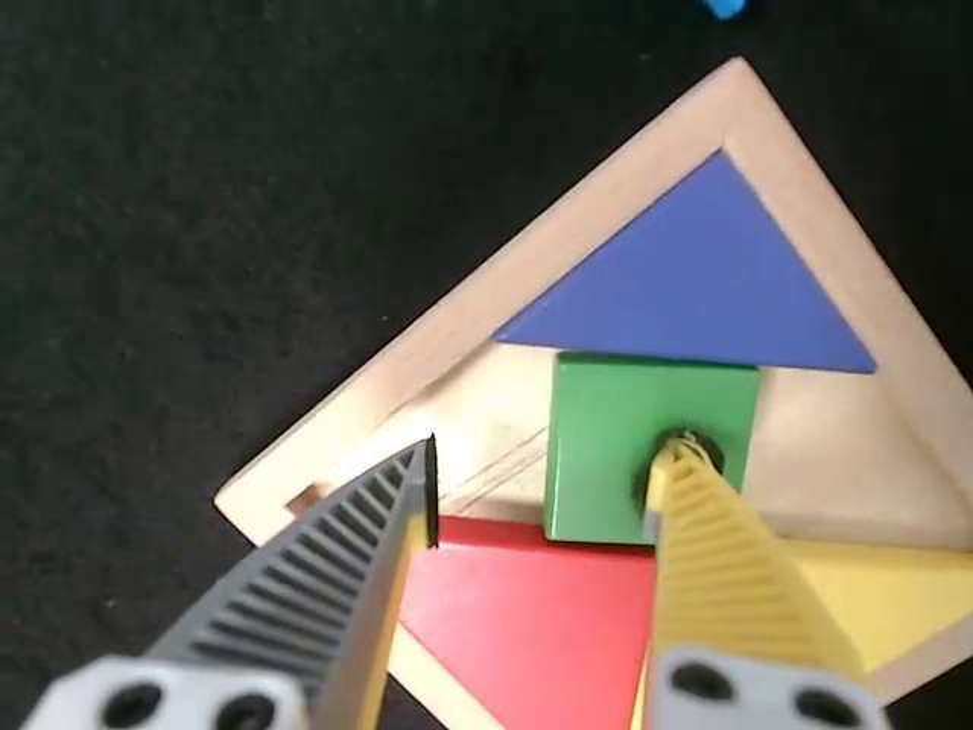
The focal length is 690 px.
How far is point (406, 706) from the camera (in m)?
0.156
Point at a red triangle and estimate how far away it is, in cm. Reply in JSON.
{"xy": [535, 622], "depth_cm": 13.8}
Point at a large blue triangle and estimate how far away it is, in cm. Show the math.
Position in the image: (701, 280)
Opposite edges: (683, 360), (698, 167)
Apparent size = sqrt((698 - 683)^2 + (360 - 167)^2) = 194 px
True size ≈ 3.2 cm
Distance from the camera = focal length * true size / apparent size = 690 * 3.2 / 194 = 11.4 cm
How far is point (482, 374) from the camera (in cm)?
12.9
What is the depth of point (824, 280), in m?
0.116
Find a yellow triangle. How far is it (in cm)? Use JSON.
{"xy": [890, 596], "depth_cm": 13.5}
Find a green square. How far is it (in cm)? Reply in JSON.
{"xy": [613, 403], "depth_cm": 12.4}
